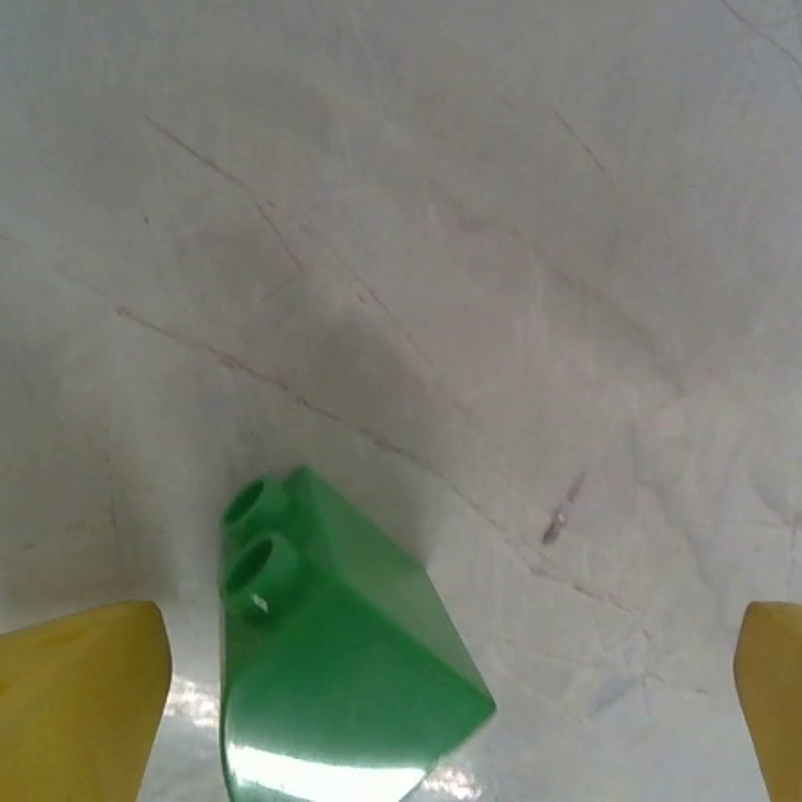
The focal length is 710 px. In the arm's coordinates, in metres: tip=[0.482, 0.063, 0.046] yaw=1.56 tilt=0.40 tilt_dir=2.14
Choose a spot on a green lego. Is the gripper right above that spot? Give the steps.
Green lego: at (352, 680)
Spot straight below the gripper: (453, 640)
Gap right in the image ≈ -0.015 m
Gap up in the image ≈ 0.005 m, after correcting for the viewing angle (in raw pixels, the point is below the landing spot)
Image right, in the arm's axes = (cos(yaw), sin(yaw)) = (cos(1.56), sin(1.56)) = (0.011, 1.000)
Image up, in the arm's axes = (-sin(yaw), cos(yaw)) = (-1.000, 0.011)
Move = gap right × image right + gap up × image up = -0.015 × (0.011, 1.000) + 0.005 × (-1.000, 0.011) = (-0.005, -0.015) m
New position = tip + move = (0.482, 0.063) + (-0.005, -0.015) = (0.477, 0.048) m
Length of the move = √((-0.005)² + (-0.015)²) = 0.016 m
Lined up (within 0.02 m)? 0.016 < 0.02, so yes
